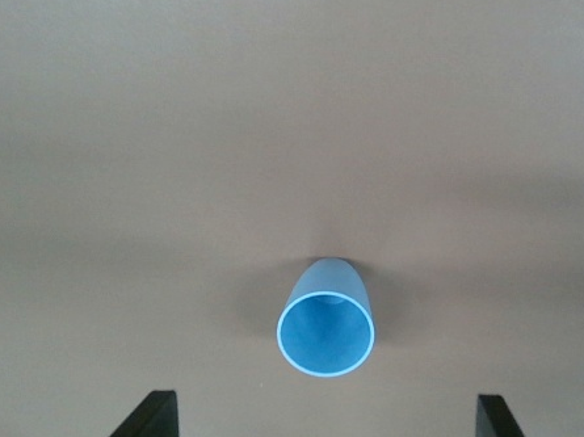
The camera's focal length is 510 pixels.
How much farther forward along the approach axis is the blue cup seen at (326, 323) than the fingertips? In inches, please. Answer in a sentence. The gripper's remaining advance to be level with the blue cup seen at (326, 323) is 12.6 inches.
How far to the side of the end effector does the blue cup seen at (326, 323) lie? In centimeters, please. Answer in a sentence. Lining my fingers up with the blue cup seen at (326, 323) takes a sideways move of 2.4 centimeters to the left.
